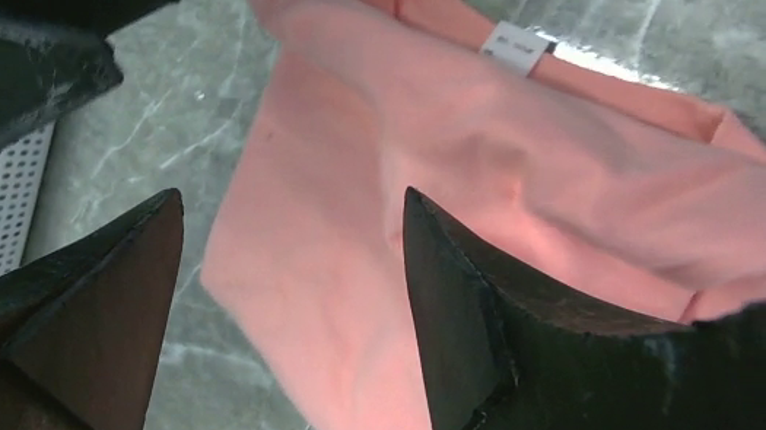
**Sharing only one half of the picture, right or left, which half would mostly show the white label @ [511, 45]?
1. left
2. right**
2.

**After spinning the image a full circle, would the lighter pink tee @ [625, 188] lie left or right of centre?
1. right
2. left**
1.

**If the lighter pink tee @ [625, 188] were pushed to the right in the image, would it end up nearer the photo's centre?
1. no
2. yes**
1.

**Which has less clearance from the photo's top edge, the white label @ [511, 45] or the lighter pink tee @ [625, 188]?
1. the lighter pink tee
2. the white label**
2.

